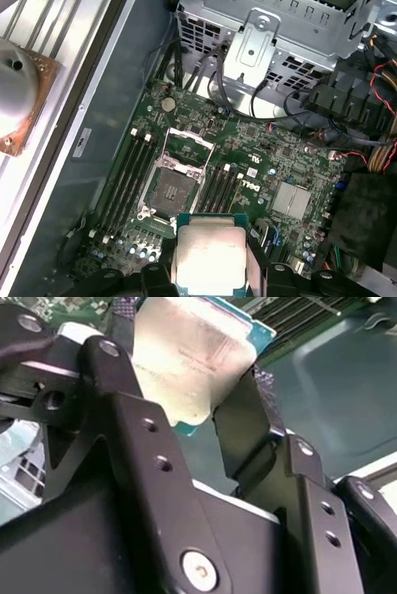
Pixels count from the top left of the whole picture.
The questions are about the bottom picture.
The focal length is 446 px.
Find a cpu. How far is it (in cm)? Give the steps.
Pixel: (191, 359)
Edge pixels: (134, 317), (234, 383)
Apparent size = √((234 - 134)² + (383 - 317)²) = 120 px
Actual size ≈ 4.1 cm
Depth = focal length · actual size / apparent size = 446 · 4.1 / 120 = 15.2 cm
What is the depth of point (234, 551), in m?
0.078
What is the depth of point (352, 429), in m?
0.262
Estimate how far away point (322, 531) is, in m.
0.085
